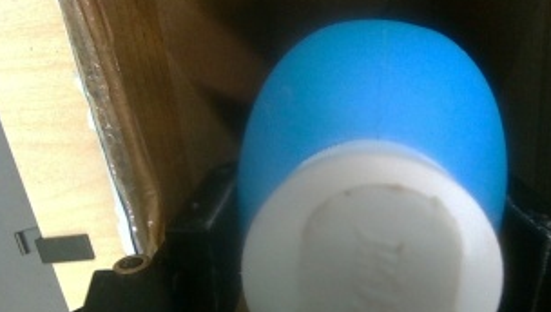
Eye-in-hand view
Q: Camera distance of pixel 20,265?
A: 1.189 m.
Q: Pixel 533,311 is how far from the camera?
A: 0.070 m.
Q: Figure out whether pixel 338,4 or pixel 138,102 is nearer the camera.
A: Pixel 138,102.
Q: camera to pixel 98,11 distance pls
A: 0.076 m.
